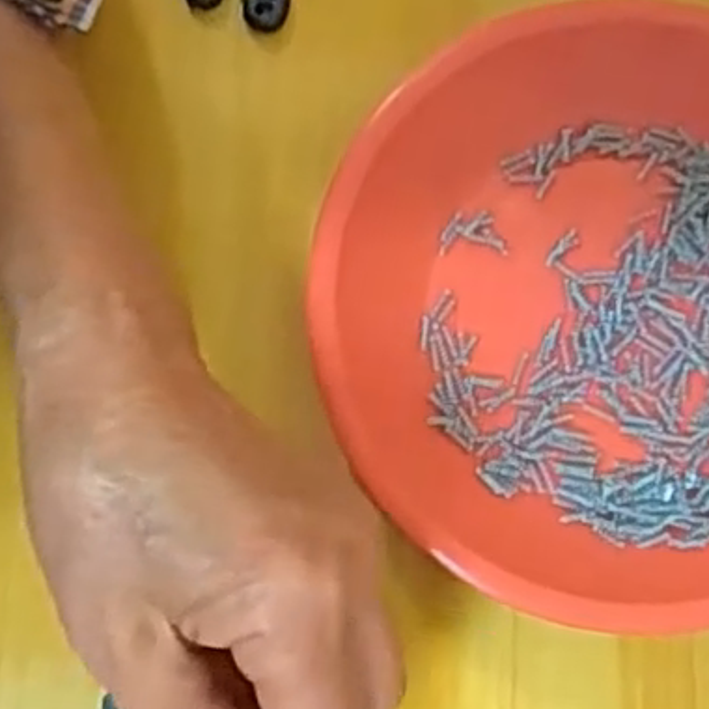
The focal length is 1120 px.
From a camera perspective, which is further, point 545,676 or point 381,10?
point 381,10

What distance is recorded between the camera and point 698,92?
35.8 cm

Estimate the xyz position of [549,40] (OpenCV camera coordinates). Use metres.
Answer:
(0.063, -0.102, 0.358)

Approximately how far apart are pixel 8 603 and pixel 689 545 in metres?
0.210

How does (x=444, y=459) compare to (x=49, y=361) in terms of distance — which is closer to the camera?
(x=49, y=361)

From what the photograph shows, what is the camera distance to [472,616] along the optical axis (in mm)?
339

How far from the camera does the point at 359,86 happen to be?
378mm

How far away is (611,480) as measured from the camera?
34.5cm

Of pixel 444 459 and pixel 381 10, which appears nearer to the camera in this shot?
pixel 444 459

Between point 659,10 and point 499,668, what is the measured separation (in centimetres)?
21.4

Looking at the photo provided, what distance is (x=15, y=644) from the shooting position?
1.152ft

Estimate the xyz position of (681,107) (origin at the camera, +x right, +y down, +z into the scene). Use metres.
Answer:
(0.108, -0.082, 0.361)

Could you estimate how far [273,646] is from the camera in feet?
0.821

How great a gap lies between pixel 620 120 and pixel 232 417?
17.4cm

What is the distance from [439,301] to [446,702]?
12.5cm

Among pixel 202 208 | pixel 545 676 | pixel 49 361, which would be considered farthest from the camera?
pixel 202 208

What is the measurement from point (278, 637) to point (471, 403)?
12.5 centimetres

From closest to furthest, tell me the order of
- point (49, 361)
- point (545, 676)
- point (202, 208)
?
point (49, 361), point (545, 676), point (202, 208)

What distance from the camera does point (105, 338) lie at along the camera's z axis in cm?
27.2

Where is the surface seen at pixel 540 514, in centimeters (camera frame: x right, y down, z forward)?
(5.8, 5.0, 34.3)

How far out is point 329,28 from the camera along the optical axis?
1.270ft

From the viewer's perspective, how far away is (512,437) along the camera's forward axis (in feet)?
1.148

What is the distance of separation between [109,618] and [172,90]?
0.650ft
